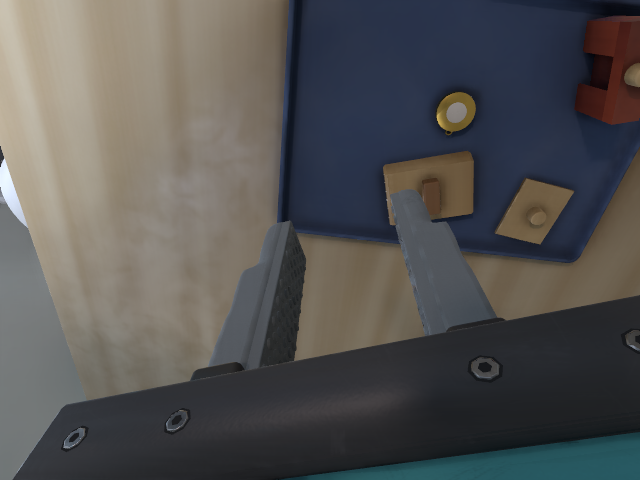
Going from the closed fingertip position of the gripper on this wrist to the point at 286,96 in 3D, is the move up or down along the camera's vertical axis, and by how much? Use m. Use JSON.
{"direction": "up", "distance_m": 0.096}

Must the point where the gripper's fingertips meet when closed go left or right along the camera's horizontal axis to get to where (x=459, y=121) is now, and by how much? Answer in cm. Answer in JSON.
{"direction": "right", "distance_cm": 8.9}

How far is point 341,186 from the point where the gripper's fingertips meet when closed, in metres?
0.164

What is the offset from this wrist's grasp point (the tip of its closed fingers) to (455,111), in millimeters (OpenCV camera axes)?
(85, -86, 117)

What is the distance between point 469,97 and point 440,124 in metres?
0.025

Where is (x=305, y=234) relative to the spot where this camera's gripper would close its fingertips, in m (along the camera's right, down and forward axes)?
(-0.023, 0.000, 0.188)

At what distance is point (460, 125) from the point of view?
0.275m

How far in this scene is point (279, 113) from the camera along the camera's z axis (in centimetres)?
28.8

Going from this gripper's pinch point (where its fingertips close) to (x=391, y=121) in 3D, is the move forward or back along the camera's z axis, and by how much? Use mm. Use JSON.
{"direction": "forward", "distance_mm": 131}

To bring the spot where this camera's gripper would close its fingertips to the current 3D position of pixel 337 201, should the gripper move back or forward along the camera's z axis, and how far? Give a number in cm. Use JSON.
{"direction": "forward", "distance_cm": 16.6}

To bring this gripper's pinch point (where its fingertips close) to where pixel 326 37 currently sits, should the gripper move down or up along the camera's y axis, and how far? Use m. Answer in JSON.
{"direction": "up", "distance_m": 0.132}

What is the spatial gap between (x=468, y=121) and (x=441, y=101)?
2.5 centimetres

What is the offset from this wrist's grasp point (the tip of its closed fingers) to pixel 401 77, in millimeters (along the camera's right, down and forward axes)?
(47, -109, 115)

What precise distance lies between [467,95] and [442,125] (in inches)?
0.98

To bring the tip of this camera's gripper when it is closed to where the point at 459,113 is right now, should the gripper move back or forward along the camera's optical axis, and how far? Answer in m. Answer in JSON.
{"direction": "forward", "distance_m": 0.118}

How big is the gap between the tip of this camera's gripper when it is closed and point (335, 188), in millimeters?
164

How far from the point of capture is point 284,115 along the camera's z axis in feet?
0.904

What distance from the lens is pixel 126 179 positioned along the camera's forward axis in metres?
0.320

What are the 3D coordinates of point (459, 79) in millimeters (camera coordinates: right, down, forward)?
(97, -112, 267)

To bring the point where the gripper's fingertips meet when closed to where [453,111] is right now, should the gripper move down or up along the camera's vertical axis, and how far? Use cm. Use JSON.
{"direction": "up", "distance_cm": 8.6}
